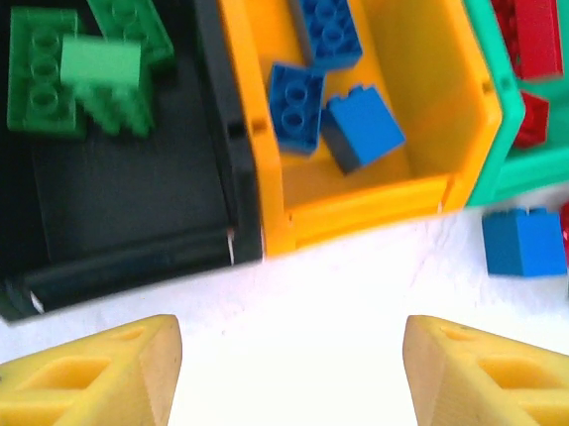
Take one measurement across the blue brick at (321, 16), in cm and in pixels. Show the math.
Real span ≈ 3.6 cm
Edge pixels: (294, 25), (349, 8)
Span in the image = √((349 − 294)² + (25 − 8)²) = 58 px
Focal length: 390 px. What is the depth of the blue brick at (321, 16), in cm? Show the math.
Depth = focal length × real span ÷ span in the image = 390 × 3.6 ÷ 58 = 24.2 cm
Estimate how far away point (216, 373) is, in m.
0.22
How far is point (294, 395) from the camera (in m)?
0.22
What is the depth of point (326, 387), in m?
0.23
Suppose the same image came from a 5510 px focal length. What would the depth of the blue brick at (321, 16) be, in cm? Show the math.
Depth = focal length × real span ÷ span in the image = 5510 × 3.6 ÷ 58 = 342.0 cm
